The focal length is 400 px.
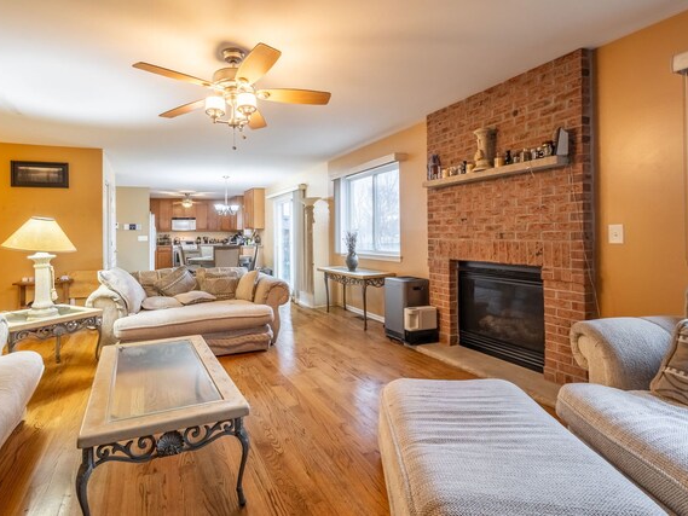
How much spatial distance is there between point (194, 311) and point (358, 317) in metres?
2.42

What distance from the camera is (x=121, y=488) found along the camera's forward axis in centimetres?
184

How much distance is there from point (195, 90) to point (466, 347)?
3.39m

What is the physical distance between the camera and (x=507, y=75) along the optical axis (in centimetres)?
317

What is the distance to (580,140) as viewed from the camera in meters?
2.74

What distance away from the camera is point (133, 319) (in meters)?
3.64

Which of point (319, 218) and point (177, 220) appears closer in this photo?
point (319, 218)

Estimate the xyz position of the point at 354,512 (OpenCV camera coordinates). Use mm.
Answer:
(46, 1059, 1665)

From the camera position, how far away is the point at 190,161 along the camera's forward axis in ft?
20.7

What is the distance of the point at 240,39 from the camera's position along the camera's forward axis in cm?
251

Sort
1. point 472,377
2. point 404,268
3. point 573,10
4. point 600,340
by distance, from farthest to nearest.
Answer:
point 404,268 > point 472,377 > point 573,10 > point 600,340

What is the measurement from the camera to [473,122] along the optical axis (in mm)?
3619

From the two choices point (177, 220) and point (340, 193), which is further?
point (177, 220)

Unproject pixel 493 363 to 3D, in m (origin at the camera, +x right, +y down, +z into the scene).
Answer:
(1.30, 0.91, 3.46)

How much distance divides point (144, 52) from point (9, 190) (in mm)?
3567

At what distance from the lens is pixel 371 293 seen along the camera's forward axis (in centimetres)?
544

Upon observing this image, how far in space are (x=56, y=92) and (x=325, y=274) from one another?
372 centimetres

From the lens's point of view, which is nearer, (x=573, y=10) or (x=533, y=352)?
(x=573, y=10)

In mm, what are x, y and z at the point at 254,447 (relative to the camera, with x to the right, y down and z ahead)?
(-483, 1027, 2180)

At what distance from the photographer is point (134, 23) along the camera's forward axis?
91.5 inches

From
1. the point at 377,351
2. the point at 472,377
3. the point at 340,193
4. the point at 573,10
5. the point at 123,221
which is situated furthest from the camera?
the point at 123,221

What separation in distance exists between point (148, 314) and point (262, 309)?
104cm

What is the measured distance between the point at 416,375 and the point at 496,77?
2.50m
